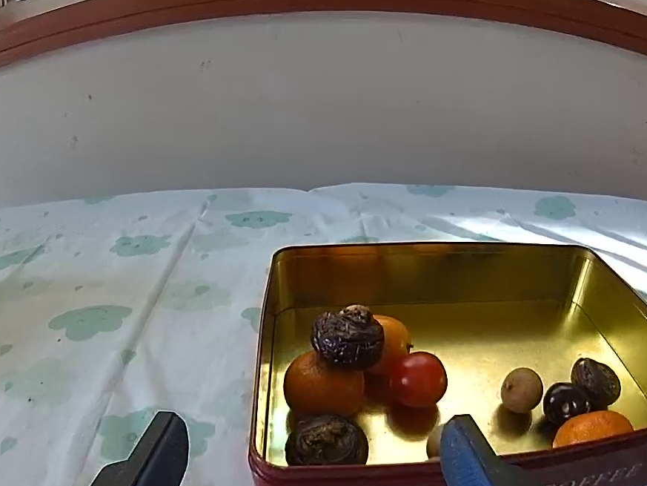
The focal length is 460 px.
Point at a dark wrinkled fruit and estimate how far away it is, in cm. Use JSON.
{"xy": [347, 337], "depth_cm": 21.4}
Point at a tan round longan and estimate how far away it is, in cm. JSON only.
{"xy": [522, 388], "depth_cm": 22.5}
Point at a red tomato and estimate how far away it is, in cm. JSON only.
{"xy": [418, 380], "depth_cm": 23.0}
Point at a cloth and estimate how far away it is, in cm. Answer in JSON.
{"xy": [87, 332], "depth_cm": 30.6}
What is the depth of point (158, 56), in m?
0.562
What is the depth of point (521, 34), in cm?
51.8
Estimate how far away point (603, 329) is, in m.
0.282
